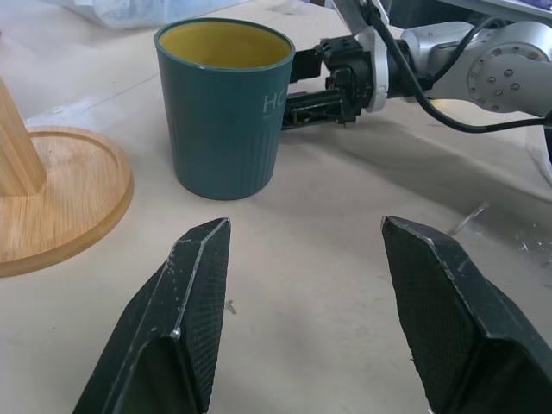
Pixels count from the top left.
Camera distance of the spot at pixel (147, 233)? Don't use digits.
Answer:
twenty-one centimetres
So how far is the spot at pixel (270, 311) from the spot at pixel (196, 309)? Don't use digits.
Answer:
twelve centimetres
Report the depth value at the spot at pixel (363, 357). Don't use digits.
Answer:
seventeen centimetres
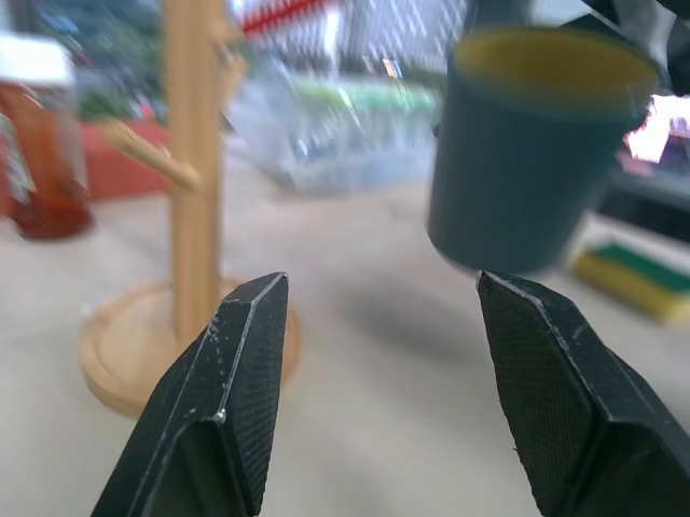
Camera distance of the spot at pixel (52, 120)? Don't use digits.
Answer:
thirty centimetres
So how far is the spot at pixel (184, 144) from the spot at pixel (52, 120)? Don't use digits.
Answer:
eighteen centimetres
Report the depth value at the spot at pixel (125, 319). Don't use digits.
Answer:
twenty-six centimetres
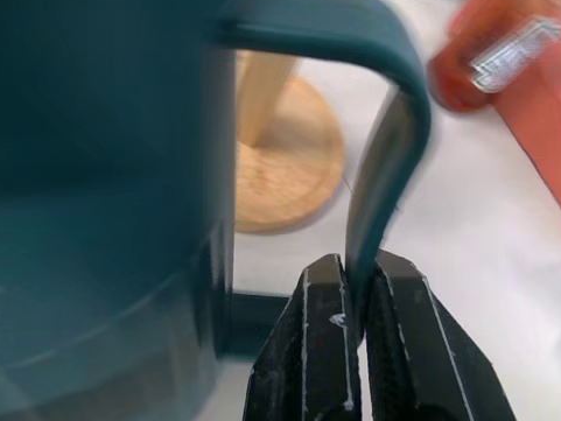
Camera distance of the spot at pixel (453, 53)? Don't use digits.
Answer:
thirty-two centimetres
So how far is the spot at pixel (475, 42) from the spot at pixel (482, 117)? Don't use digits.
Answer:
eight centimetres
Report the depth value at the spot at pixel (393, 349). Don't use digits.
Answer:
six centimetres
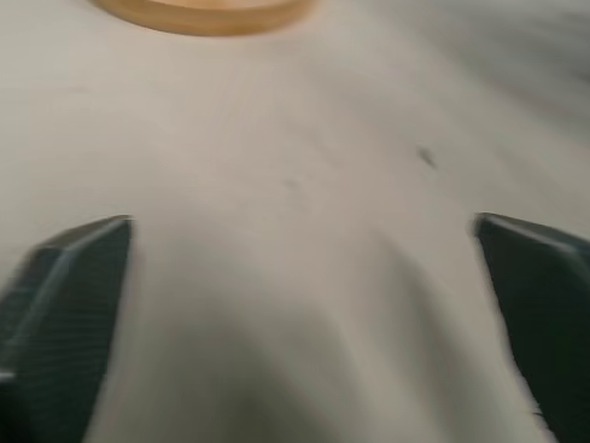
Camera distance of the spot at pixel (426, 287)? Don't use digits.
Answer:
thirteen centimetres
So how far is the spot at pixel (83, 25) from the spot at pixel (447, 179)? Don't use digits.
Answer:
sixteen centimetres
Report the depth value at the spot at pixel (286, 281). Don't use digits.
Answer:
thirteen centimetres
